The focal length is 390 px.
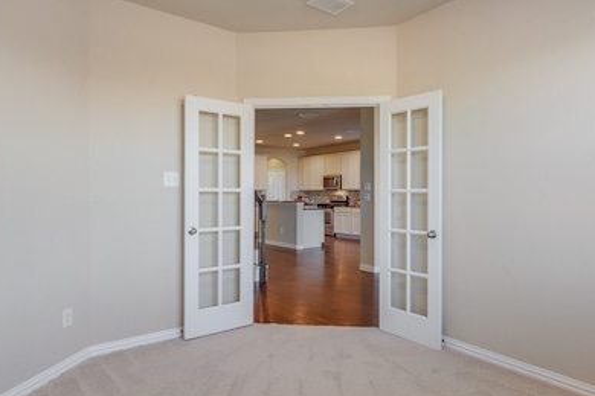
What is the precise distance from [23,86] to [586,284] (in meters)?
3.53

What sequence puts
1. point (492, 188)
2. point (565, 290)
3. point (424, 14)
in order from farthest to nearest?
point (424, 14)
point (492, 188)
point (565, 290)

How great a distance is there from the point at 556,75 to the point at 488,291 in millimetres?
1494

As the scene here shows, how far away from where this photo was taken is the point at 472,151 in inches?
110

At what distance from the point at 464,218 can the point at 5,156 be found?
2952mm

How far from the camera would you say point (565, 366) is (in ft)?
7.35

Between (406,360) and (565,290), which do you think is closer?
(565,290)

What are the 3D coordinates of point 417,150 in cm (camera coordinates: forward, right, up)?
(313, 99, 39)

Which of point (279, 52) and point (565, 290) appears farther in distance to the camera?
point (279, 52)

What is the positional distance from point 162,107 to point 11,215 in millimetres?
1326

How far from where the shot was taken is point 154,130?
128 inches

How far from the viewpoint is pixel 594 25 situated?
2131 mm

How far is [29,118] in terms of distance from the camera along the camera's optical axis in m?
2.53

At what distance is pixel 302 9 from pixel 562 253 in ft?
8.46

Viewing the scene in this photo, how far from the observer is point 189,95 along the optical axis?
336cm

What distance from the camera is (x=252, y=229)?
363 cm

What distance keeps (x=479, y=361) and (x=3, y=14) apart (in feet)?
12.0

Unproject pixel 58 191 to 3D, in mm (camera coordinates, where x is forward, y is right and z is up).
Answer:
(2751, -1559, 42)

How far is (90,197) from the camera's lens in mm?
3016

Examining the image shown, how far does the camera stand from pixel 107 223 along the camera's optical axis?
10.1 ft

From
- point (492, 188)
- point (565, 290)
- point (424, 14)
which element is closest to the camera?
point (565, 290)

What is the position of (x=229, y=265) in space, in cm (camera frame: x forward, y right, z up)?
(353, -58, -60)

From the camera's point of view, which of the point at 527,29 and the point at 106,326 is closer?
the point at 527,29
